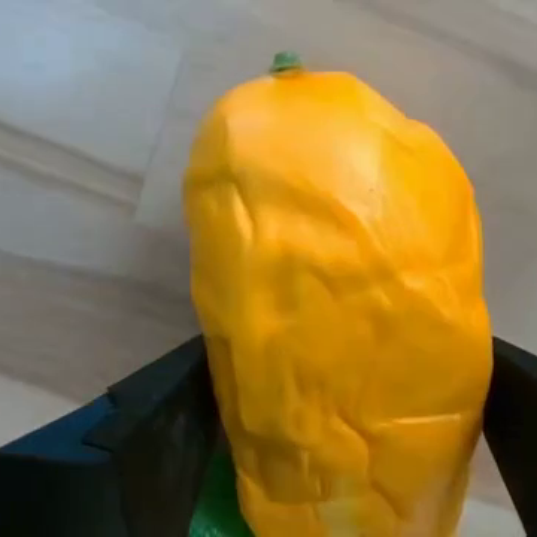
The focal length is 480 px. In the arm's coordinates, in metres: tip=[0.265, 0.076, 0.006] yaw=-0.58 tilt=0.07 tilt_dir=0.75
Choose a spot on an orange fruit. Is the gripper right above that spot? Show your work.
Orange fruit: pixel (339, 300)
Where the gripper would land: (356, 357)
Error right in the picture: about -0.006 m
Error up in the picture: about 0.024 m
Picture right, in the arm's axes = (cos(yaw), sin(yaw)) = (cos(-0.58), sin(-0.58)) = (0.836, -0.548)
Picture up, in the arm's axes = (-sin(yaw), cos(yaw)) = (0.548, 0.836)
Move = error right * picture right + error up * picture up = -0.006 * (0.836, -0.548) + 0.024 * (0.548, 0.836) = (0.008, 0.023) m
Goal = tip + move = (0.265, 0.076) + (0.008, 0.023) = (0.273, 0.099) m
Distance to move = sqrt(0.008^2 + 0.023^2) = 0.024 m
Lined up (within 0.02 m)? 0.024 >= 0.02, so no
